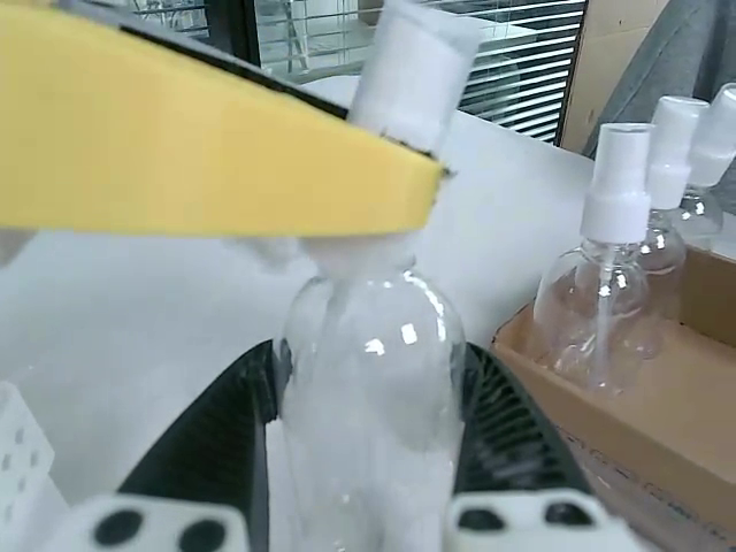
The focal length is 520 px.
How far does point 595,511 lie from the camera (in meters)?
0.08

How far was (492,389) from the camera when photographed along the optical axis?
0.363 feet

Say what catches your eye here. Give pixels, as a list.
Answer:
- clear bottle (368, 358)

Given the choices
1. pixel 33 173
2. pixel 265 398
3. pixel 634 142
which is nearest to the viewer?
pixel 33 173

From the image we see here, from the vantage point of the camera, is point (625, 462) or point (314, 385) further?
point (625, 462)

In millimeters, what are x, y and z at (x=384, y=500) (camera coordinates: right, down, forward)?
(1, 56, 129)

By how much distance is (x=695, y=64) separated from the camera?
1.392 ft

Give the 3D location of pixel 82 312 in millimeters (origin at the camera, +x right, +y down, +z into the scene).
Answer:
(-183, 22, 321)

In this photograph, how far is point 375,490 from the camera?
12.8cm

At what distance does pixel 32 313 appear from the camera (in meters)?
0.32

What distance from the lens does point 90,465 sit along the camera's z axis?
23.8 centimetres

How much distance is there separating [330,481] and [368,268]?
0.06 meters

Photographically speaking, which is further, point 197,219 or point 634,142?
point 634,142

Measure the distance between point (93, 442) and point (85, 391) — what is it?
0.115ft

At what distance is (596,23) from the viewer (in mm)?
1089

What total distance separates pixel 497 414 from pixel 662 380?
225mm

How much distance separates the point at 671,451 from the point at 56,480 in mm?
257

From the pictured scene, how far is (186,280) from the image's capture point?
350 mm
